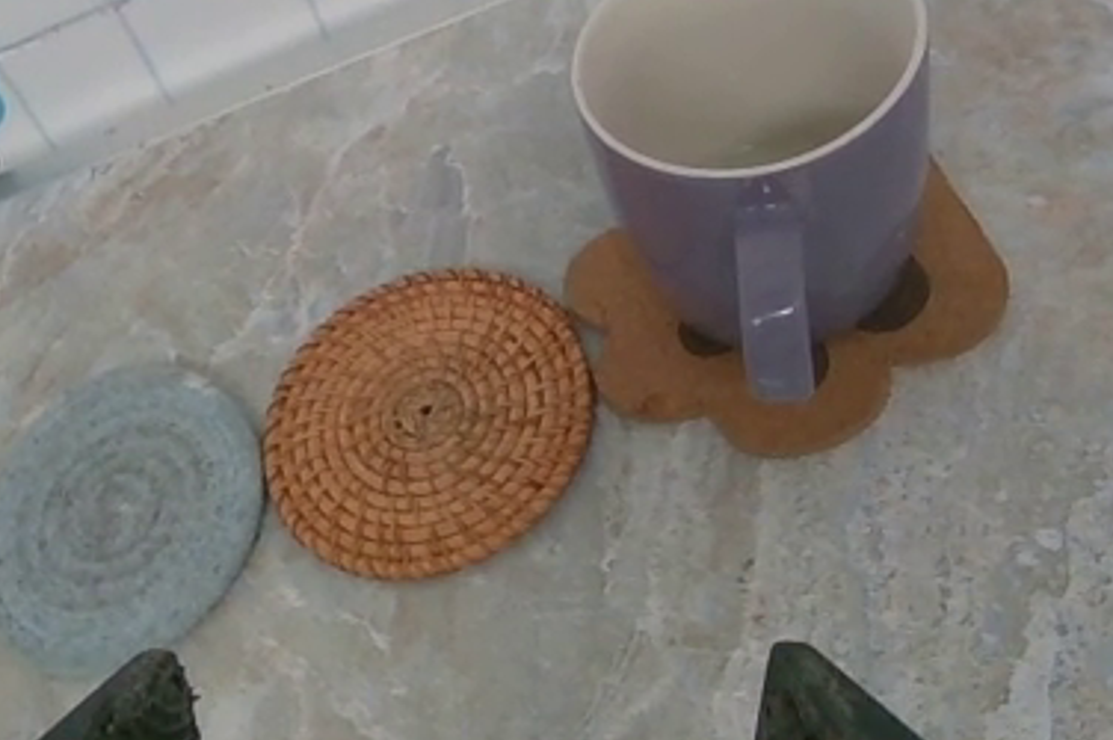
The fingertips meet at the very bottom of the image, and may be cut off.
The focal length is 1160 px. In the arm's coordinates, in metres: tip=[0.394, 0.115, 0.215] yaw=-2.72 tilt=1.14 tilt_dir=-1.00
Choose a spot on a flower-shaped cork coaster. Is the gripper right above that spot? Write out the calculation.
Flower-shaped cork coaster: pixel (883, 333)
Where the gripper would land: below the image
Gap right in the image: about 0.057 m
Gap up in the image: about 0.159 m
Image right, in the arm's axes = (cos(yaw), sin(yaw)) = (cos(-2.72), sin(-2.72)) = (-0.912, -0.409)
Image up, in the arm's axes = (-sin(yaw), cos(yaw)) = (0.409, -0.912)
Move = gap right * image right + gap up * image up = 0.057 * (-0.912, -0.409) + 0.159 * (0.409, -0.912) = (0.013, -0.168) m
Target = tip + move = (0.394, 0.115) + (0.013, -0.168) = (0.407, -0.053) m
Distance to move = sqrt(0.013^2 + (-0.168)^2) = 0.169 m
Lined up (within 0.02 m)? 0.169 >= 0.02, so no
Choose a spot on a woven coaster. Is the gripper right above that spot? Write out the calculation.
Woven coaster: pixel (427, 421)
Where the gripper would land: below the image
Gap right in the image: about -0.079 m
Gap up in the image: about 0.157 m
Image right, in the arm's axes = (cos(yaw), sin(yaw)) = (cos(-2.72), sin(-2.72)) = (-0.912, -0.409)
Image up, in the arm's axes = (-sin(yaw), cos(yaw)) = (0.409, -0.912)
Move = gap right * image right + gap up * image up = -0.079 * (-0.912, -0.409) + 0.157 * (0.409, -0.912) = (0.136, -0.111) m
Target = tip + move = (0.394, 0.115) + (0.136, -0.111) = (0.530, 0.004) m
Distance to move = sqrt(0.136^2 + (-0.111)^2) = 0.176 m
Lined up (within 0.02 m)? 0.176 >= 0.02, so no
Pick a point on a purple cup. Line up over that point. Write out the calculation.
Purple cup: pixel (759, 140)
Where the gripper would land: below the image
Gap right in the image: about 0.035 m
Gap up in the image: about 0.230 m
Image right, in the arm's axes = (cos(yaw), sin(yaw)) = (cos(-2.72), sin(-2.72)) = (-0.912, -0.409)
Image up, in the arm's axes = (-sin(yaw), cos(yaw)) = (0.409, -0.912)
Move = gap right * image right + gap up * image up = 0.035 * (-0.912, -0.409) + 0.230 * (0.409, -0.912) = (0.062, -0.224) m
Target = tip + move = (0.394, 0.115) + (0.062, -0.224) = (0.456, -0.109) m
Distance to move = sqrt(0.062^2 + (-0.224)^2) = 0.232 m
Lined up to begin with (within 0.02 m)? 0.232 >= 0.02, so no
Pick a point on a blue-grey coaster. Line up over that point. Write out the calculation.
Blue-grey coaster: pixel (116, 513)
Where the gripper would land: below the image
Gap right in the image: about -0.183 m
Gap up in the image: about 0.141 m
Image right, in the arm's axes = (cos(yaw), sin(yaw)) = (cos(-2.72), sin(-2.72)) = (-0.912, -0.409)
Image up, in the arm's axes = (-sin(yaw), cos(yaw)) = (0.409, -0.912)
Move = gap right * image right + gap up * image up = -0.183 * (-0.912, -0.409) + 0.141 * (0.409, -0.912) = (0.225, -0.054) m
Target = tip + move = (0.394, 0.115) + (0.225, -0.054) = (0.619, 0.061) m
Distance to move = sqrt(0.225^2 + (-0.054)^2) = 0.231 m
Lined up to begin with (within 0.02 m)? 0.231 >= 0.02, so no
